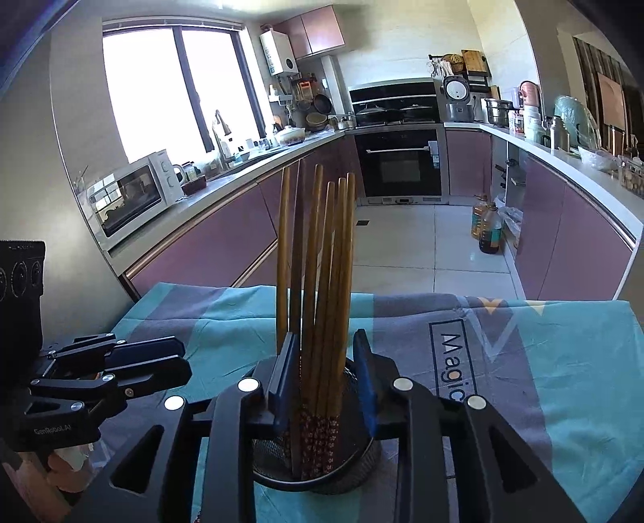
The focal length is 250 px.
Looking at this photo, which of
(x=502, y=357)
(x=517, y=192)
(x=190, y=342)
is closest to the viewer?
(x=502, y=357)

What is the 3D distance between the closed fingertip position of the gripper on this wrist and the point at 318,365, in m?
0.013

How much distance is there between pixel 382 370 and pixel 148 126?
5.478ft

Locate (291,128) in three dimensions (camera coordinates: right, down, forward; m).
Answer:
(-0.257, -1.225, 1.741)

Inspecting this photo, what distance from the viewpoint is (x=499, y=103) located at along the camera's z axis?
1056 mm

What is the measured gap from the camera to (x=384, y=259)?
1.592 meters

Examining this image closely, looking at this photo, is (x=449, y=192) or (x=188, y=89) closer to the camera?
(x=188, y=89)

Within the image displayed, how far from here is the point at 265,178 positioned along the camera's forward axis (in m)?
1.079

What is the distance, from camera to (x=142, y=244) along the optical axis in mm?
577

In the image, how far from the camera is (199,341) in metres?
0.300

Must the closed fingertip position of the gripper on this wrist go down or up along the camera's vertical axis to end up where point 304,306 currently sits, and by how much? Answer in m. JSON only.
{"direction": "up", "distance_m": 0.021}

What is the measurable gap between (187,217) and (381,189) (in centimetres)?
188.2

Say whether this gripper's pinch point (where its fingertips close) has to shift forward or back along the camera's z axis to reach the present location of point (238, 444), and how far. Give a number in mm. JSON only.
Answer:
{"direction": "back", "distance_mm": 78}

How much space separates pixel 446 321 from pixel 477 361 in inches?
2.25

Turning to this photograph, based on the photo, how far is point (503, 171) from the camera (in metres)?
1.227

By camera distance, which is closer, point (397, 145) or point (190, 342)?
point (190, 342)

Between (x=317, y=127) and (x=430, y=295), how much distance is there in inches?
98.45

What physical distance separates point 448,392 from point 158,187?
40.81 inches

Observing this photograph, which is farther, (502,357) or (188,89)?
(188,89)

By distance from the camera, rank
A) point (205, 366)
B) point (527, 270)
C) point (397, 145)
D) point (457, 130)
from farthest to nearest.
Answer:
1. point (397, 145)
2. point (457, 130)
3. point (527, 270)
4. point (205, 366)

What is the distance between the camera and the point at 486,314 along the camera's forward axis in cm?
22.5

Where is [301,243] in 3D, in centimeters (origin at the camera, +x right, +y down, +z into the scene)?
(-1.2, -1.9, 13.2)

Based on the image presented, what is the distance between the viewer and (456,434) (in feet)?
0.196

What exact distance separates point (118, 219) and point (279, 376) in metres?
0.925

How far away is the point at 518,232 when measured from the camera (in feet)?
3.385

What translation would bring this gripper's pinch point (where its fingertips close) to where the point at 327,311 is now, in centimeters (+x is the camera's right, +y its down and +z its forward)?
(0.1, -1.9, 0.2)

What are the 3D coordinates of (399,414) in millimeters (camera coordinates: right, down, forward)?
(24, 43, 67)
